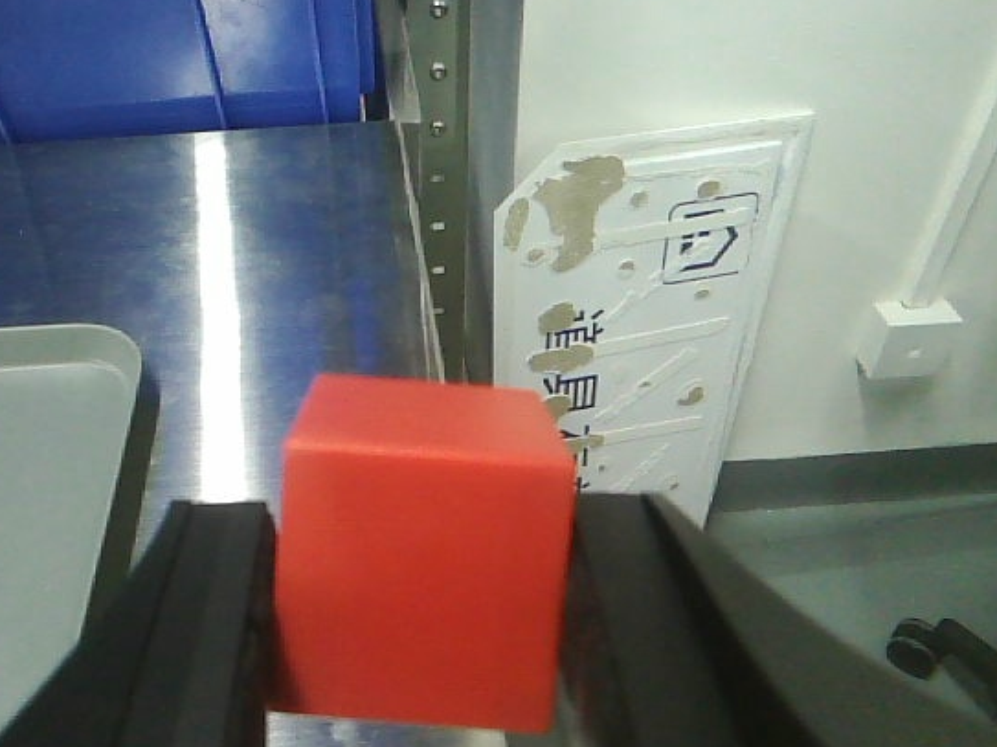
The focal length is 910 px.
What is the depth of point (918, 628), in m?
1.14
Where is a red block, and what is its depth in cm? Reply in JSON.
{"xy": [428, 512], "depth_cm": 9.8}
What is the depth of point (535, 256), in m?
0.90
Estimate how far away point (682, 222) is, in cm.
90.7
